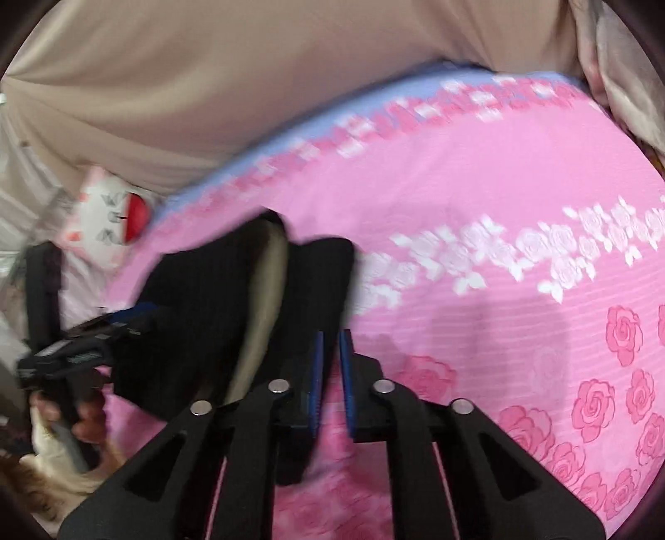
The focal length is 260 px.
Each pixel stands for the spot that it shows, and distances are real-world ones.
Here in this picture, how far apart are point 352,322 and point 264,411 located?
0.114m

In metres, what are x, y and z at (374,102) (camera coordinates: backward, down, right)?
(-0.367, -0.288, 0.076)

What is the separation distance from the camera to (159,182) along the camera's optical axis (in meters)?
0.657

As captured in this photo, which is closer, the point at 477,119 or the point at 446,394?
the point at 446,394

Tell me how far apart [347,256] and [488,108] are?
0.286 m

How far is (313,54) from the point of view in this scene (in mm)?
291

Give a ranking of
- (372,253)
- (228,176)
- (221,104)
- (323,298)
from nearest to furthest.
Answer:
1. (323,298)
2. (372,253)
3. (221,104)
4. (228,176)

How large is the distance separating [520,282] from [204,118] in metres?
0.556

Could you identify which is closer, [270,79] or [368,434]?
[368,434]

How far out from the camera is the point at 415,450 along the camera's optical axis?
0.050 m

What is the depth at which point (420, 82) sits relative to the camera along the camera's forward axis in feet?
1.102

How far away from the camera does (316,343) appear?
10.6 cm

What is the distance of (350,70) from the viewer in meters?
0.330

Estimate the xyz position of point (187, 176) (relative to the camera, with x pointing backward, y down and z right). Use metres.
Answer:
(-0.631, -0.274, -0.420)

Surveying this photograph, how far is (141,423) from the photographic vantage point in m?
0.213

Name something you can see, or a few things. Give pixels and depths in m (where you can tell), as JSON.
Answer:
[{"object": "black pants", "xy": [199, 316]}, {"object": "pink bedspread", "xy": [477, 200], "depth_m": 0.177}, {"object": "cat pillow", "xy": [112, 216]}]

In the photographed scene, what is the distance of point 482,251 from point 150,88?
60.1 cm

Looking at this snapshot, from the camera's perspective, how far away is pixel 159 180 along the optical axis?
645 mm
